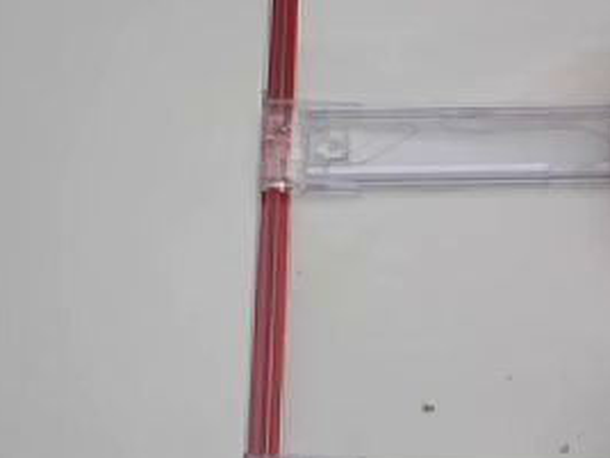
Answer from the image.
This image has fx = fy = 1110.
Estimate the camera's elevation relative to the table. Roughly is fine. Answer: The camera is 0.33 metres above the table.
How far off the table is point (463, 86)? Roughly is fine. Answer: Point (463, 86) is 0.00 metres above the table.
